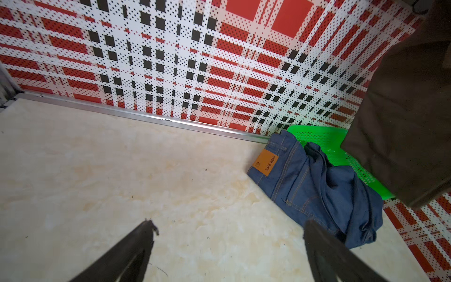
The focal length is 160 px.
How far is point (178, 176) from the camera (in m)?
0.395
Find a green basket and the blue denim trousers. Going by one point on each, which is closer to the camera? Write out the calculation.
Green basket: pixel (326, 136), depth ≈ 63.4 cm
Blue denim trousers: pixel (318, 191), depth ≈ 37.5 cm
Compare the depths: 37.5 < 63.4
Closer to the camera: blue denim trousers
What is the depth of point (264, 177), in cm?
44.9
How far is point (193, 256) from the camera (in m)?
0.303
